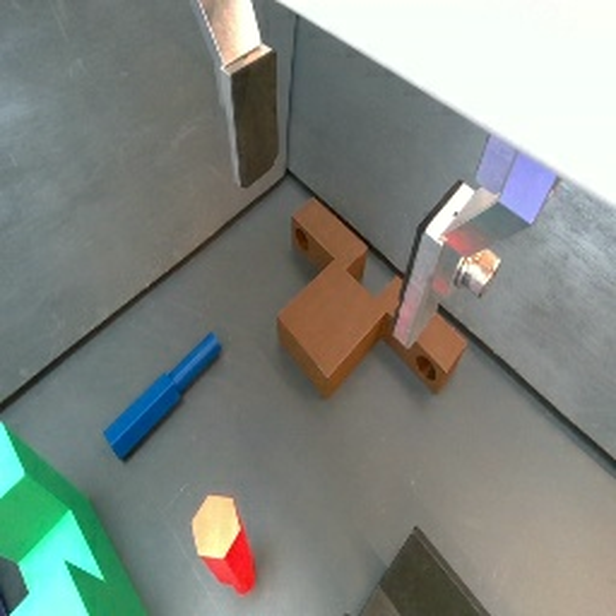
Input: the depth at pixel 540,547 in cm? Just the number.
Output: 25.8
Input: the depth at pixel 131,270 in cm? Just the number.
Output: 34.7
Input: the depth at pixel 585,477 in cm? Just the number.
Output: 28.0
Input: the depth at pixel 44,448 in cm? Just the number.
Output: 28.9
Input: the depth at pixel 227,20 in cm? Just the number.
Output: 12.1
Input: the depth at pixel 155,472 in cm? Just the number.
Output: 28.1
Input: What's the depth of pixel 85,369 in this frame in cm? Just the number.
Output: 32.1
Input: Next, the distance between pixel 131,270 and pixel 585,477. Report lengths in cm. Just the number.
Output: 39.5
